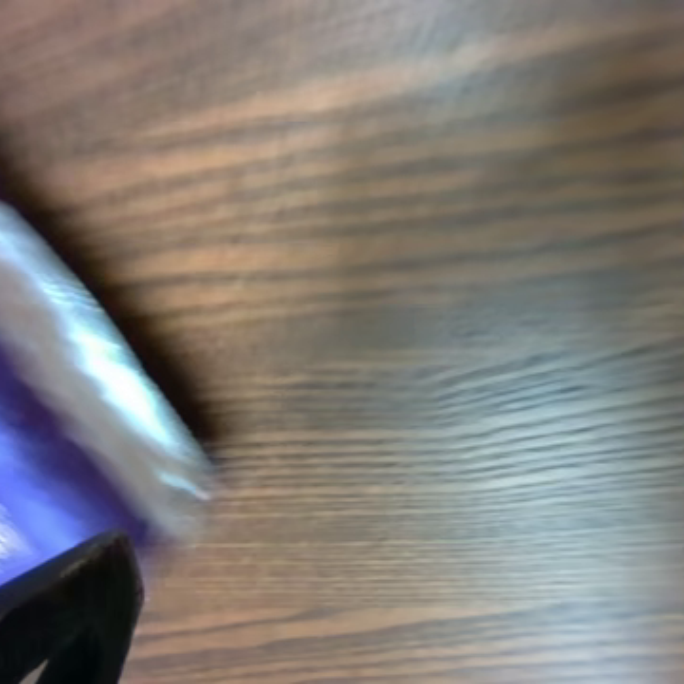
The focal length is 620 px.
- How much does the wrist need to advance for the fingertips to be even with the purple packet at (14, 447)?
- 5.4cm ahead.
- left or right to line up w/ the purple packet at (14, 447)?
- Left, as far as I can tell.
